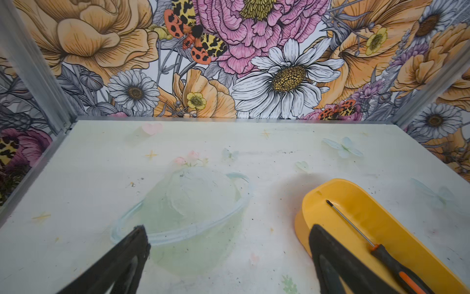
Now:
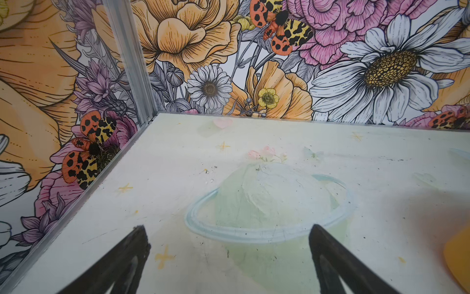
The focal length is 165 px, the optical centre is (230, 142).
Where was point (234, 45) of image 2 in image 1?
[154, 52]
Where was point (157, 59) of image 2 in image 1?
[64, 62]
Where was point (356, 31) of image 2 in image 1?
[261, 49]
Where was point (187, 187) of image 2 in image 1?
[112, 203]
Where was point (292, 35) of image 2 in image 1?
[209, 47]
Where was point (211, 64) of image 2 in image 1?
[133, 69]
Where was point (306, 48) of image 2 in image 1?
[223, 59]
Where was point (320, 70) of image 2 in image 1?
[237, 78]
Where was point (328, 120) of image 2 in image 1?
[249, 118]
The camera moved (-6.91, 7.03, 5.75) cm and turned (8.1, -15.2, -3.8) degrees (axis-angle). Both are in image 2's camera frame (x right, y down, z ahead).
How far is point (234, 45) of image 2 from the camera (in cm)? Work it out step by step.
Match in image 1: (154, 52)
Lens distortion: small, but non-square pixels can throw off triangulation
Estimated depth ≈ 40.4 cm
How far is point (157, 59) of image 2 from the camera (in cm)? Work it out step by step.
Match in image 1: (64, 62)
Lens distortion: small, but non-square pixels can throw off triangulation
Estimated depth ≈ 43.8 cm
